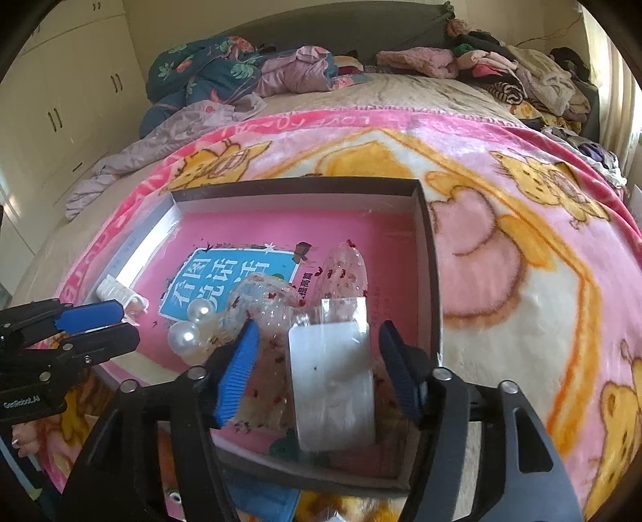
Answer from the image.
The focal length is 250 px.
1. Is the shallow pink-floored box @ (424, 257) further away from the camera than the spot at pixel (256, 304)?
Yes.
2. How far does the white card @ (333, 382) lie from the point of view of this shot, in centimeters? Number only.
10.7
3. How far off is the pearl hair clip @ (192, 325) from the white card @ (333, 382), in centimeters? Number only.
9.3
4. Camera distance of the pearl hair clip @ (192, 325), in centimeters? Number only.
13.8
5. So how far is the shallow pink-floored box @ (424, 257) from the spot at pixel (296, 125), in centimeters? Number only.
43.3
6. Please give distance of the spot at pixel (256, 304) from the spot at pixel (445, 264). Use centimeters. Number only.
14.8
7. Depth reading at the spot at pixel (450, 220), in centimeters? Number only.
21.2
